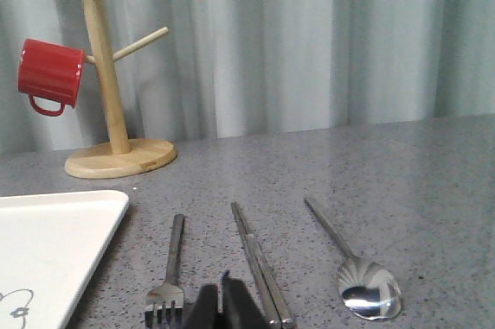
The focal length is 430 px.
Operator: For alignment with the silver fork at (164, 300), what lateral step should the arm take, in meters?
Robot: left by 0.035
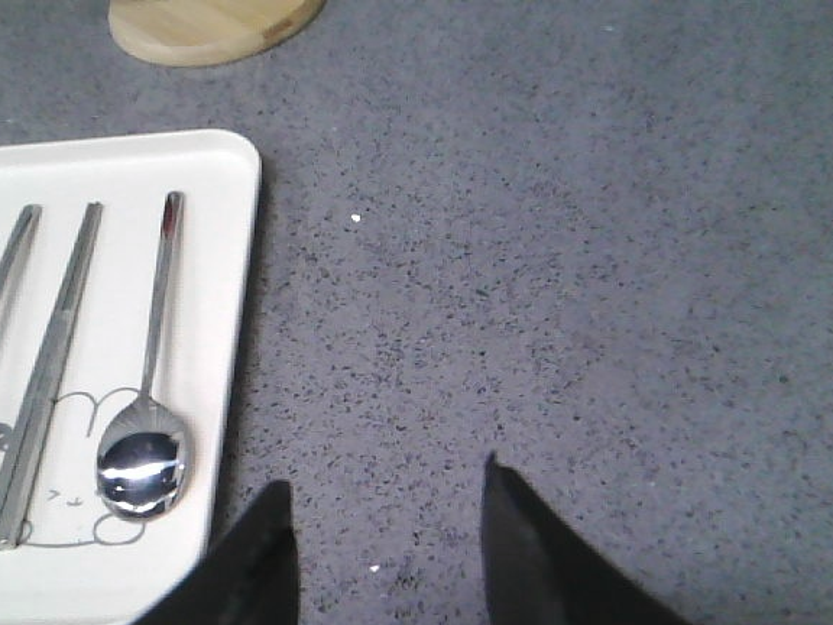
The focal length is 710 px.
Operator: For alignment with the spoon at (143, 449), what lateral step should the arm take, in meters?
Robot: left by 0.097
